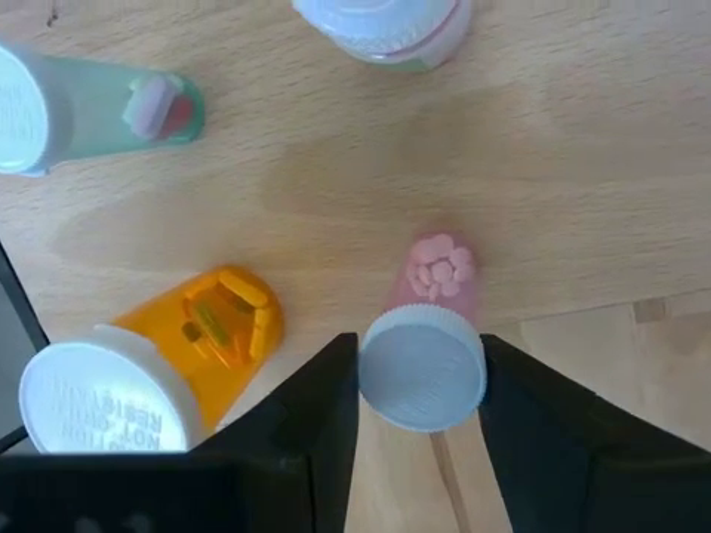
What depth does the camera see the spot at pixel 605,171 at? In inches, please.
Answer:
Approximately 5.0 in
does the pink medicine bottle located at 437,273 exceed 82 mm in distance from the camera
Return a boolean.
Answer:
True
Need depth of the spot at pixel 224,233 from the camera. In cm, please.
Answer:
Approximately 15.9 cm
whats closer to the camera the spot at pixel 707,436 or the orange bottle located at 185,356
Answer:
The orange bottle located at 185,356
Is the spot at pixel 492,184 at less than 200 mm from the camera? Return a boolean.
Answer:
True
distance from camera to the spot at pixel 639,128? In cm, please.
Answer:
Approximately 12.2 cm
